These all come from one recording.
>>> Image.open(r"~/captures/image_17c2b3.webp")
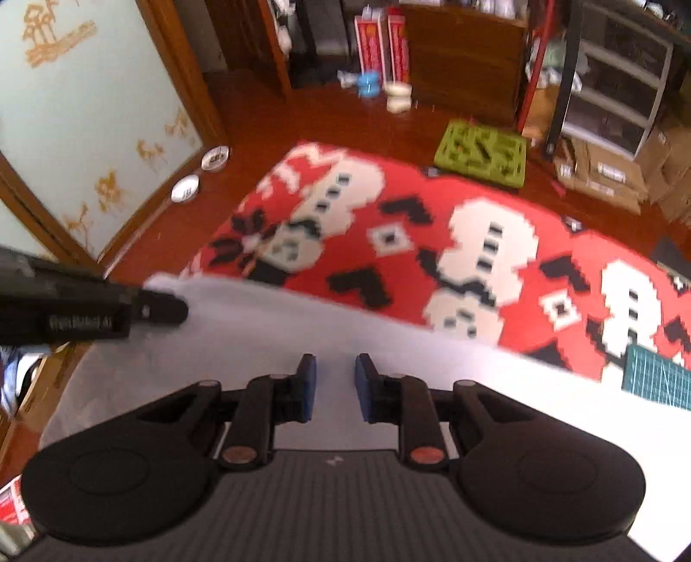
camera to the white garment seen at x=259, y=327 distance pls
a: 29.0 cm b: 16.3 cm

b: 16.3 cm

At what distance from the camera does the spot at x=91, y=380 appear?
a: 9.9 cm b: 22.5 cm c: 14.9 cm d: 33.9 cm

c: 14.9 cm

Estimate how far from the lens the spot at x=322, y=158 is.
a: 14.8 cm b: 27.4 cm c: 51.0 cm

b: 27.4 cm

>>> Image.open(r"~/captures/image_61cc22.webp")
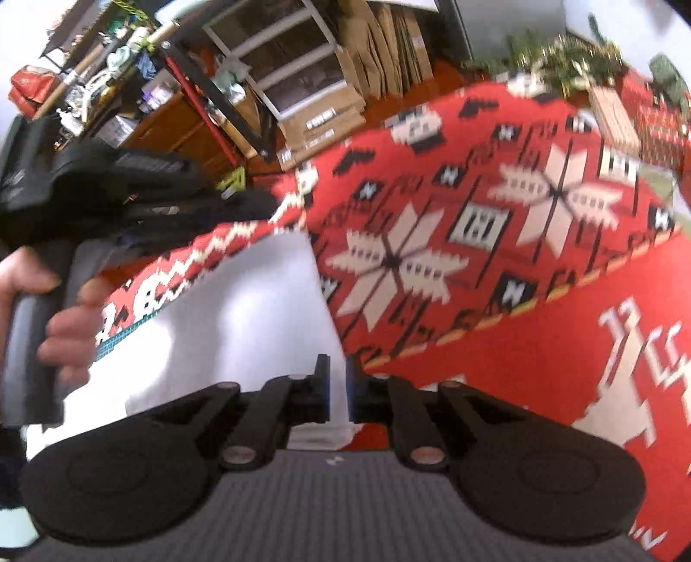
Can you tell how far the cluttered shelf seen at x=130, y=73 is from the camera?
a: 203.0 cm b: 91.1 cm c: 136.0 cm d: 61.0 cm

b: 91.1 cm

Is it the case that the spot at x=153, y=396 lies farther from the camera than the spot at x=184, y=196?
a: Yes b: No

a: Yes

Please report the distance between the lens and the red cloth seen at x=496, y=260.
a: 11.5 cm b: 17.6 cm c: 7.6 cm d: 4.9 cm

b: 17.6 cm

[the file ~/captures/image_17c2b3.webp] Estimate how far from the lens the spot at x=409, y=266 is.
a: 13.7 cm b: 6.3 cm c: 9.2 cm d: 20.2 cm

d: 20.2 cm

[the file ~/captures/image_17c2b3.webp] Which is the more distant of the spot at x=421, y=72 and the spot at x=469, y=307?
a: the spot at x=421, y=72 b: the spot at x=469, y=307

a: the spot at x=421, y=72

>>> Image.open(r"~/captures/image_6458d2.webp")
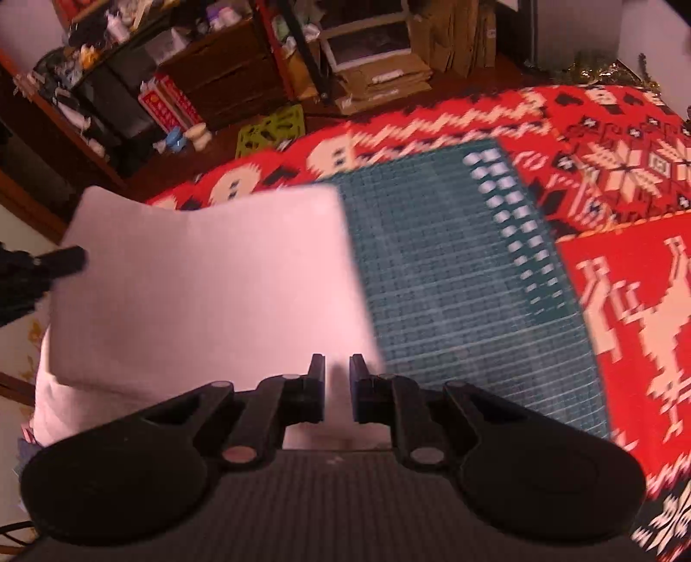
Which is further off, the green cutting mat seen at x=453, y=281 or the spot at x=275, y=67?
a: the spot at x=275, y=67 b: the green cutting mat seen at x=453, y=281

a: the spot at x=275, y=67

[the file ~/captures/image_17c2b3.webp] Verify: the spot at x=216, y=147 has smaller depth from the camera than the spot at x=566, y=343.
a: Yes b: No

b: No

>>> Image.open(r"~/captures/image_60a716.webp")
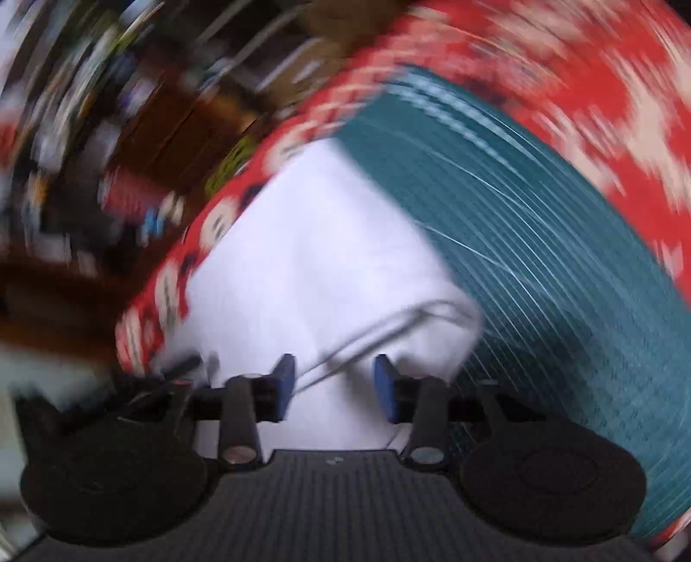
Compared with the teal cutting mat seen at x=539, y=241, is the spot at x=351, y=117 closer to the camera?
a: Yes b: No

b: No

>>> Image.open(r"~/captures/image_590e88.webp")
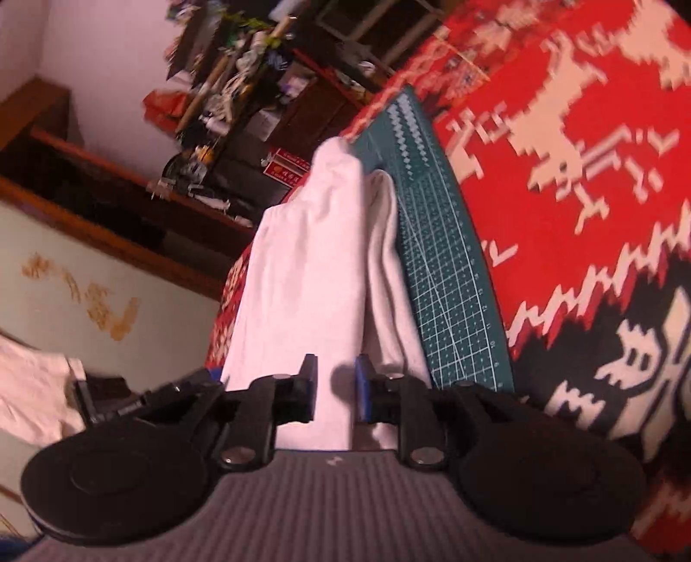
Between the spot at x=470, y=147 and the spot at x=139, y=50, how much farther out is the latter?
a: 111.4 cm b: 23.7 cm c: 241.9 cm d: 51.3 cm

a: 111.4 cm

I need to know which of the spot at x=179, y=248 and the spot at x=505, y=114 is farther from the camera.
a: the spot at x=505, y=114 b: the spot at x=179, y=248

b: the spot at x=179, y=248

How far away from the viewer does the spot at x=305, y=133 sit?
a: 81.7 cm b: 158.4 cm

b: 158.4 cm

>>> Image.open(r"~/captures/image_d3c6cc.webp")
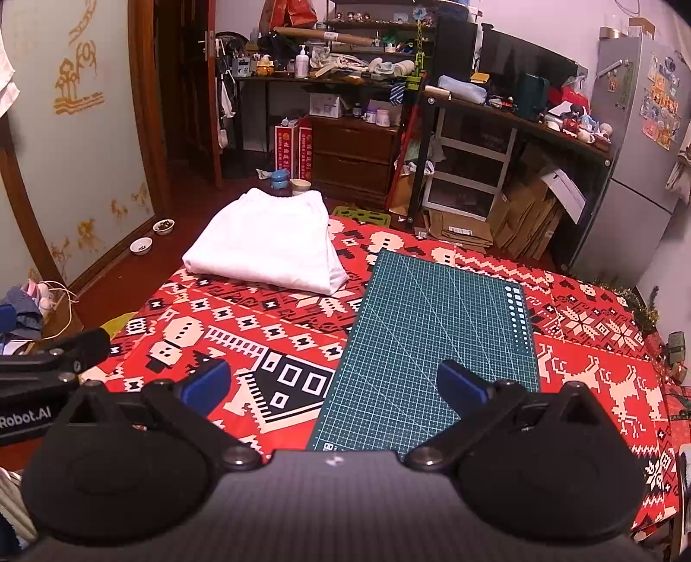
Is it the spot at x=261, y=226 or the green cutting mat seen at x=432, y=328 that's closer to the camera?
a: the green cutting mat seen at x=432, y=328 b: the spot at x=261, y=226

a: the green cutting mat seen at x=432, y=328

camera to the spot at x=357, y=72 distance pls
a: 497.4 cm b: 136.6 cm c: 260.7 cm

b: 136.6 cm

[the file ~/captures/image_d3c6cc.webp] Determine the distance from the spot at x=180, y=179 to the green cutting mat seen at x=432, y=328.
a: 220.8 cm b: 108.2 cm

a: 220.8 cm

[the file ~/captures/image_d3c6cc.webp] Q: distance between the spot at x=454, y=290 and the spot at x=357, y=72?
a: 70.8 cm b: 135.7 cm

b: 135.7 cm

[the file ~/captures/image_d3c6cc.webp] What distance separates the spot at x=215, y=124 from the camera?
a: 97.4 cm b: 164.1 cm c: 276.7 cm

b: 164.1 cm

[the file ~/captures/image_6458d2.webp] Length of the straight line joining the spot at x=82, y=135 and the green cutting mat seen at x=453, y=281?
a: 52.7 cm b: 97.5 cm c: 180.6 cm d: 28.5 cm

c: 180.6 cm

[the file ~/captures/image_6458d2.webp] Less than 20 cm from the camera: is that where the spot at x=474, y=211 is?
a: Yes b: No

b: No

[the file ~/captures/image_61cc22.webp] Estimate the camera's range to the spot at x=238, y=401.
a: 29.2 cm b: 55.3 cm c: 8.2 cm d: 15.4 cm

c: 8.2 cm

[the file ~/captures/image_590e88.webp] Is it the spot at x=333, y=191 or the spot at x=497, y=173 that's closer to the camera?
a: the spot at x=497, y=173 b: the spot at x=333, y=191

a: the spot at x=497, y=173

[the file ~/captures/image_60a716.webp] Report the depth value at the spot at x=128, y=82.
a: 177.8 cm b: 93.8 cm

b: 93.8 cm

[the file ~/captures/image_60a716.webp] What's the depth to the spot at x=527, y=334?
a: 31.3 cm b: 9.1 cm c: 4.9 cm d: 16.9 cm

d: 16.9 cm

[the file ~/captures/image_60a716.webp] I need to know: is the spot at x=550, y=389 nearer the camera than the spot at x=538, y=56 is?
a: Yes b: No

a: Yes

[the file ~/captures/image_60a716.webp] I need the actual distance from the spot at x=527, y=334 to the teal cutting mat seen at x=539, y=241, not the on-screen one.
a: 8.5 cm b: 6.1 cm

b: 6.1 cm

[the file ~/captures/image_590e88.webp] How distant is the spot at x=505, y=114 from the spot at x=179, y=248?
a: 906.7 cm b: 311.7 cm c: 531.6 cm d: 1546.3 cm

b: 311.7 cm

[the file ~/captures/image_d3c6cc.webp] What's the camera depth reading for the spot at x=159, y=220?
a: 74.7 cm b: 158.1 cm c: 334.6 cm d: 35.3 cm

b: 158.1 cm

